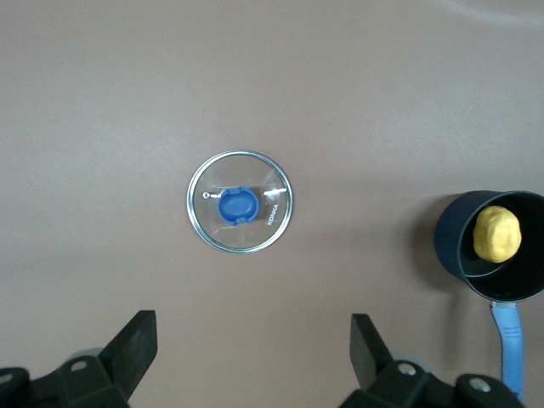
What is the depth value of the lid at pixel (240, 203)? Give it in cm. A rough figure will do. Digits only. 49
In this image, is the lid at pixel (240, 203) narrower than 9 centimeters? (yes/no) no
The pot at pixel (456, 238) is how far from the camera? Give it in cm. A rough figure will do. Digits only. 50
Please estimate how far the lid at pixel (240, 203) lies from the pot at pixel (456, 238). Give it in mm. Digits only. 333
